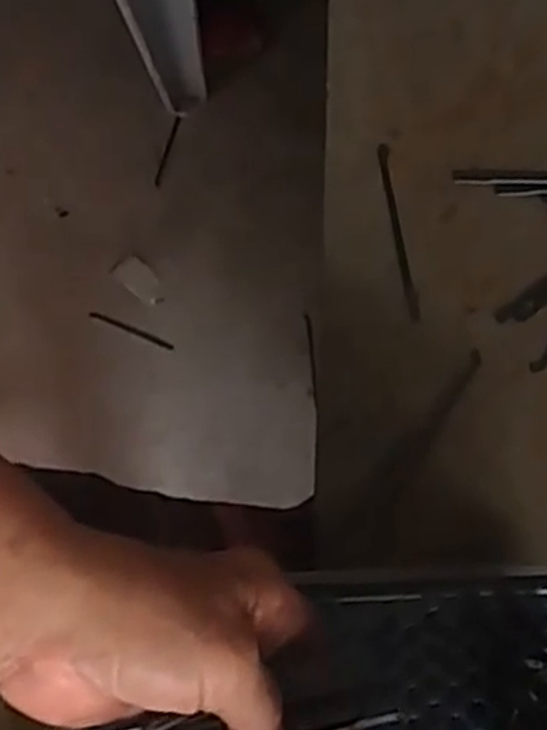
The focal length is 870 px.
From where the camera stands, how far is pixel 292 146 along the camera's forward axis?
1.01 meters

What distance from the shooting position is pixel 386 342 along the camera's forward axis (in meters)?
0.50

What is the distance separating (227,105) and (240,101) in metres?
0.02

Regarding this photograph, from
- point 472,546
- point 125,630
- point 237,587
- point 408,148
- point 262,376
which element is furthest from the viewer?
point 262,376

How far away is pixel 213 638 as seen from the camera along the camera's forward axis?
290 millimetres

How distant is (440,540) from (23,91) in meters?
0.92

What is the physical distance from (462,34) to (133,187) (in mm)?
611

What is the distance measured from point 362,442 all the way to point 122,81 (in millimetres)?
813

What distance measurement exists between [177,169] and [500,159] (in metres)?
0.61

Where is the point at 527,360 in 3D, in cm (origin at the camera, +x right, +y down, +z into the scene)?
(14.7, -0.2, 49.3)

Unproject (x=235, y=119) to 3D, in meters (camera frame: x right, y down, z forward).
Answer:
(-0.046, -0.305, 1.067)

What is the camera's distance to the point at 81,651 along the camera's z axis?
0.924 feet

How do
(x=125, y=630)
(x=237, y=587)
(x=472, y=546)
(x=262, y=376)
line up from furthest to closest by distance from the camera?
1. (x=262, y=376)
2. (x=472, y=546)
3. (x=237, y=587)
4. (x=125, y=630)

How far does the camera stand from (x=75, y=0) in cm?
106.5

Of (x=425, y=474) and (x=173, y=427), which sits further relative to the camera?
(x=173, y=427)

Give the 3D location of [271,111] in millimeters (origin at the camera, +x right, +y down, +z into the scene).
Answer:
(-2, -310, 1043)

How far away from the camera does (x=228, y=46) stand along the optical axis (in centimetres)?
104.3

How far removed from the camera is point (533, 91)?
1.733ft

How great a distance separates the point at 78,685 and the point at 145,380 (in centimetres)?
74.8

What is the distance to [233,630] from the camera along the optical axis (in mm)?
296

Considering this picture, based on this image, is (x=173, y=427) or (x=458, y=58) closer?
(x=458, y=58)

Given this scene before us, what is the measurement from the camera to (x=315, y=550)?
47.7cm

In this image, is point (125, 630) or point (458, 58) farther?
point (458, 58)
